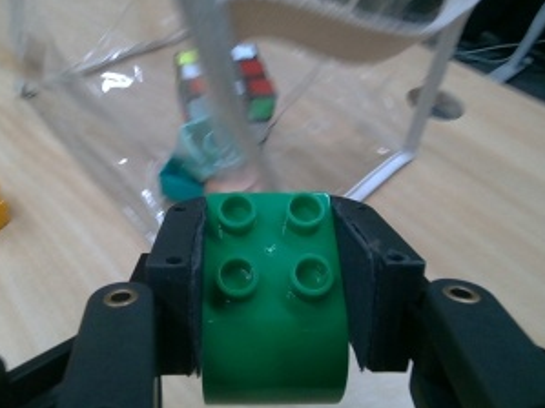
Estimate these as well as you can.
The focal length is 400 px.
For this photo, is pixel (396, 319) or pixel (59, 215) closer to the camera? Pixel (396, 319) is closest.
Which is the far one, pixel (33, 121) or pixel (84, 270)? Looks like pixel (33, 121).
Tell me the depth offset from pixel (456, 173) to pixel (534, 86). Around 136.8 cm, I think.
Is the camera more than 19 cm away from pixel (90, 153)? (yes/no) Yes
